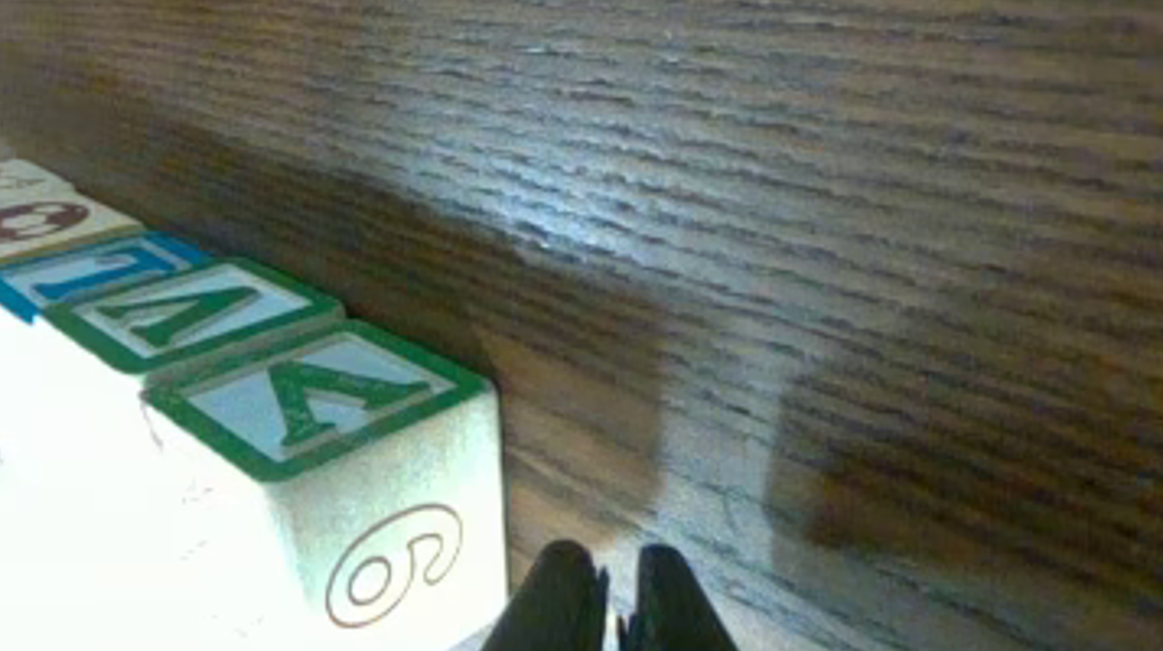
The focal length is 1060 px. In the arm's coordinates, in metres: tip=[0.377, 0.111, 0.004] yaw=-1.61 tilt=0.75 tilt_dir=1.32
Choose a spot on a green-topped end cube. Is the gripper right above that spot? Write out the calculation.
Green-topped end cube: at (359, 506)
Spot straight below the gripper: (692, 538)
Error right in the image ≈ -0.027 m
Error up in the image ≈ 0.001 m
Image right, in the arm's axes = (cos(yaw), sin(yaw)) = (cos(-1.61), sin(-1.61)) = (-0.039, -0.999)
Image up, in the arm's axes = (-sin(yaw), cos(yaw)) = (0.999, -0.039)
Move = error right * image right + error up * image up = -0.027 * (-0.039, -0.999) + 0.001 * (0.999, -0.039) = (0.002, 0.027) m
New position = tip + move = (0.377, 0.111) + (0.002, 0.027) = (0.379, 0.138) m
Distance to move = sqrt(0.002^2 + 0.027^2) = 0.027 m
Lined up (within 0.02 m)? 0.027 >= 0.02, so no
